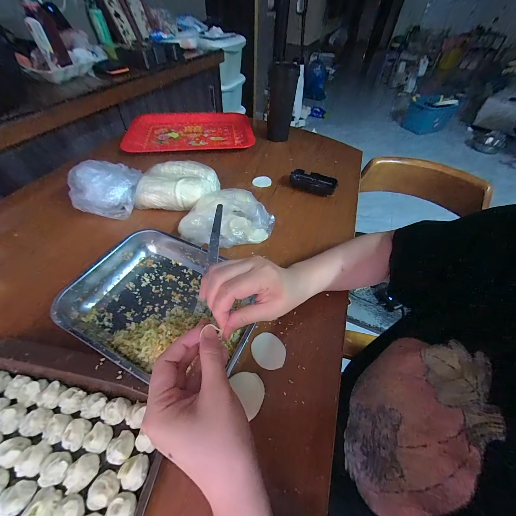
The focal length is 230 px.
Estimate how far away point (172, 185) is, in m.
0.453
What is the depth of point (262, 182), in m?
0.559
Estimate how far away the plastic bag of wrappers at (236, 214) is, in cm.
43.4
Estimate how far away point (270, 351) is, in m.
0.305
